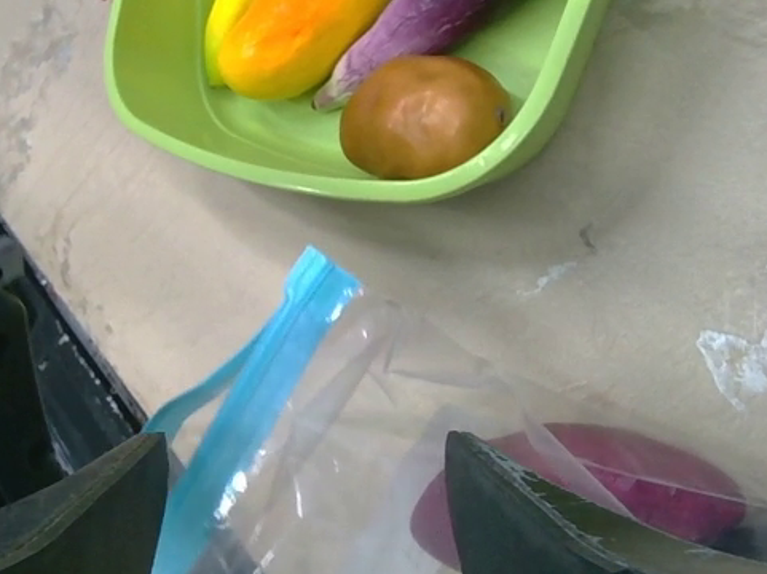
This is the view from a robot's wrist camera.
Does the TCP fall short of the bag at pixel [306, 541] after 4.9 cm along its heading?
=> yes
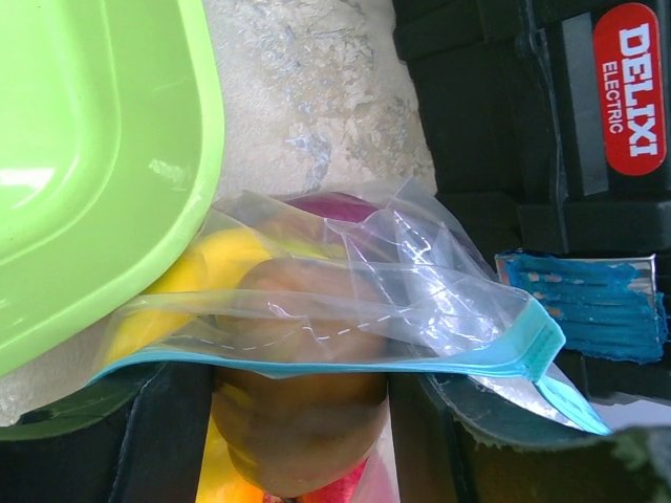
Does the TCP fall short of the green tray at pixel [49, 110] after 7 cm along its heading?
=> yes
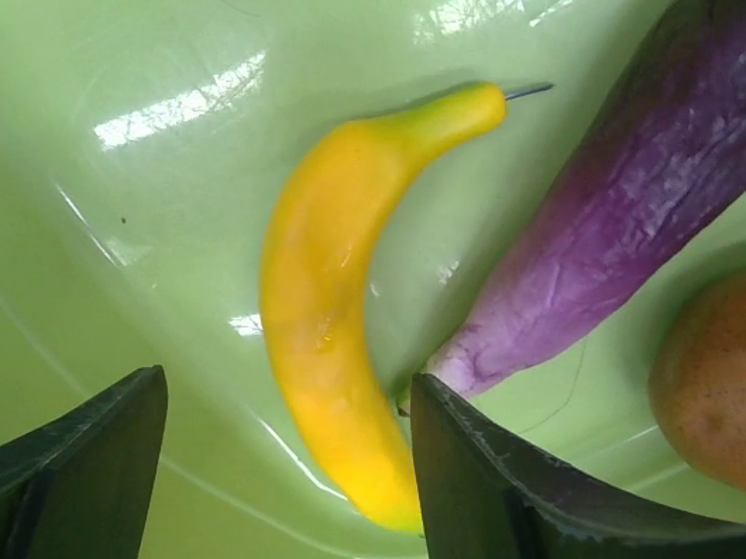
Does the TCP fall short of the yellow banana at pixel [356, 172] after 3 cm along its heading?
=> yes
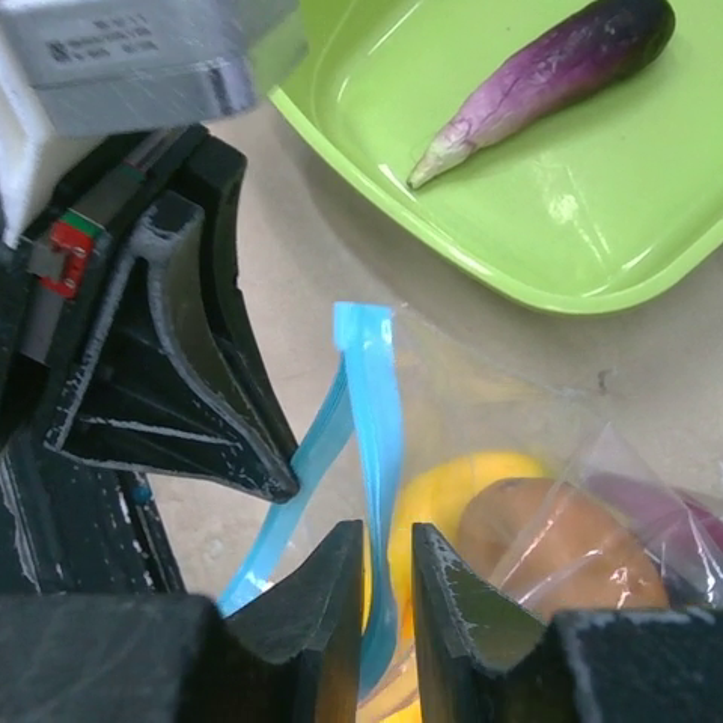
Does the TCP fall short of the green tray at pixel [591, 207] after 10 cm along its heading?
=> yes
